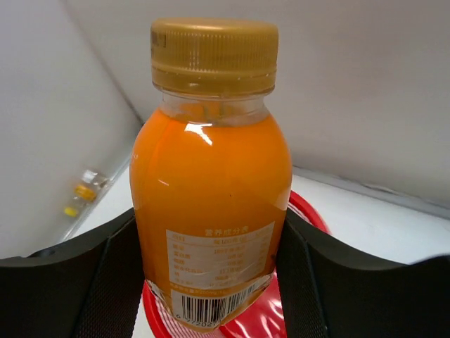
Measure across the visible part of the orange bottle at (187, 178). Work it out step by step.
Physical size ≈ 6.0 cm
Edge pixels: (130, 178), (291, 178)
Size in pixels = 291 - 130 = 161 px
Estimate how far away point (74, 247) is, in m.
0.09
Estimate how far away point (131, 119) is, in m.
0.87
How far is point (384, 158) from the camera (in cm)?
50.9
